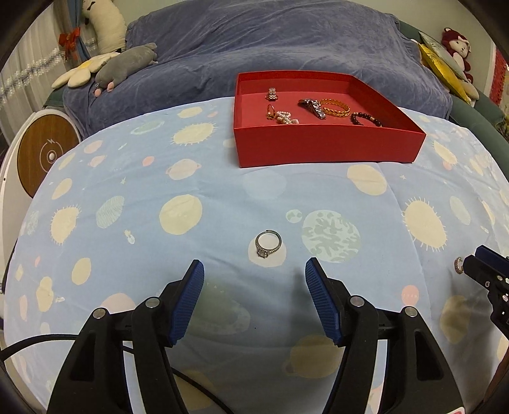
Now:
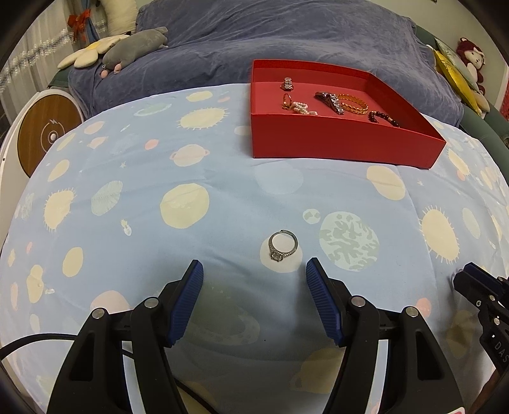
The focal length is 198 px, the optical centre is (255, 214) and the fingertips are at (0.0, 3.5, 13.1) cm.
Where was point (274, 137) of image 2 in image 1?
[257, 148]
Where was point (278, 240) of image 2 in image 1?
[264, 239]
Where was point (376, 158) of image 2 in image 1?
[357, 157]
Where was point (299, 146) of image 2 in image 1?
[281, 154]
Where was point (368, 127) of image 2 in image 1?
[348, 130]
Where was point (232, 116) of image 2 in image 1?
[221, 130]
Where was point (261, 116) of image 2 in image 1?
[244, 130]
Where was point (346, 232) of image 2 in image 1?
[327, 228]
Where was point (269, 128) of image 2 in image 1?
[253, 140]
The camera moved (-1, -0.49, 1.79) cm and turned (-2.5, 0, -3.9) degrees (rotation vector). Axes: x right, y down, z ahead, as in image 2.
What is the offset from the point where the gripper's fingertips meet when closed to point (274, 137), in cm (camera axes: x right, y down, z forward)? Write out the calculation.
Match in image 1: (257, 148)
Lens distortion: small
Corrected for the turn = (257, 148) rotated by (2.5, 0, 3.9) degrees = (262, 139)
Shift in x = 262 - 274 = -12 px
Pixels from centre = 262 - 255 = 7 px
Depth = (focal length · move right - pixels from centre · move ahead) / shift = (198 · (-1) - 7 · 1.79) / (-12) = (-198 - 12.53) / (-12) = -210.53 / (-12) = 17.5 cm
Right of the camera ≈ 1.7 cm
Down from the camera ≈ -7.2 cm
From the fingertips = (right, down, depth) - fingertips = (1.7, -7.2, 17.5) - (0.0, 3.5, 13.1) = (1.7, -10.7, 4.4) cm
Between the fingers? no
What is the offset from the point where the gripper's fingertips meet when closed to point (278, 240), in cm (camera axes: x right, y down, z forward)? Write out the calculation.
Match in image 1: (264, 239)
Lens distortion: too large to triangulate
Estimated depth ≈ 13.8 cm
Right of the camera = (x - centre x) · depth / focal length = (278 - 255) · 13.8 / 198 = 1.6 cm
Down from the camera = (y - centre y) · depth / focal length = (240 - 214) · 13.8 / 198 = 1.8 cm
From the fingertips = (right, down, depth) - fingertips = (1.6, 1.8, 13.8) - (0.0, 3.5, 13.1) = (1.6, -1.7, 0.7) cm
Between the fingers? maybe
